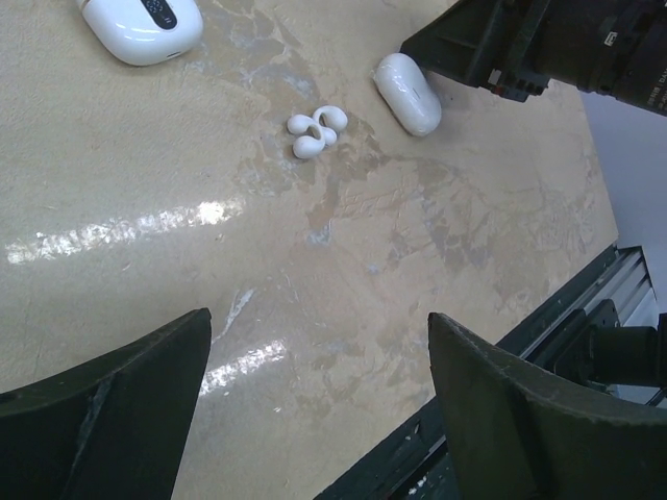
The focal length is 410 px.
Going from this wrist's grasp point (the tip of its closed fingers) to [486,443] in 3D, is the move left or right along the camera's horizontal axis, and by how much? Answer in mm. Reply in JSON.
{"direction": "right", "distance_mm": 41}

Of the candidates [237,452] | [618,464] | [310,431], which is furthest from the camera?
[310,431]

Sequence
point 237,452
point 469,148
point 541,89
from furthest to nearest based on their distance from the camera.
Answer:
point 469,148 > point 541,89 > point 237,452

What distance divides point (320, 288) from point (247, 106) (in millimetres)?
118

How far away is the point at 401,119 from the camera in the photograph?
0.321 m

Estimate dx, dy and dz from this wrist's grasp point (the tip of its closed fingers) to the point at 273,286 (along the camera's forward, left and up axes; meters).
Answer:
(0.085, 0.030, 0.005)

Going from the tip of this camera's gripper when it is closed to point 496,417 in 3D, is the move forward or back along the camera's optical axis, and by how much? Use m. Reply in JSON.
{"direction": "back", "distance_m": 0.064}

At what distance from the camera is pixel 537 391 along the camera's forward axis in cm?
7.7

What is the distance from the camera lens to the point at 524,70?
27.3 cm

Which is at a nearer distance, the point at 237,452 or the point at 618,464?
the point at 618,464

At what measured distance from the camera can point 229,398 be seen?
20.8 centimetres

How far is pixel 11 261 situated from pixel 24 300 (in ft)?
0.053

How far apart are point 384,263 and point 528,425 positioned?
0.733 feet

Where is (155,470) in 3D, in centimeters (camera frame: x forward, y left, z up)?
(10.2, 4.7, -5.5)

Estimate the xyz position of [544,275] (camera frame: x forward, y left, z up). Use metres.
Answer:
(0.445, -0.225, -0.024)

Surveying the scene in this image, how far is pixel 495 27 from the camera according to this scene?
0.868ft

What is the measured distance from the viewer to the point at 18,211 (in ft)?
0.543

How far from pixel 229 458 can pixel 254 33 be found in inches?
9.70

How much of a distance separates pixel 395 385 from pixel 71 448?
0.775 feet

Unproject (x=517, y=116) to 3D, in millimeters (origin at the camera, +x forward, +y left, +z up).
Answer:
(463, -204, 158)

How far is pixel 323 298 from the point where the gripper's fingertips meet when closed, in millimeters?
106

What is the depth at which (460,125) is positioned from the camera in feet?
1.262

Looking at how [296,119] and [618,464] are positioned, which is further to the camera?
[296,119]

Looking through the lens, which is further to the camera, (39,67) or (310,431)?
(310,431)

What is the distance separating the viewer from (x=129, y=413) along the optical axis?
8.8cm

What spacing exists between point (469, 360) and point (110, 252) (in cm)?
16.3

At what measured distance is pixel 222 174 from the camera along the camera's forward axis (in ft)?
0.738
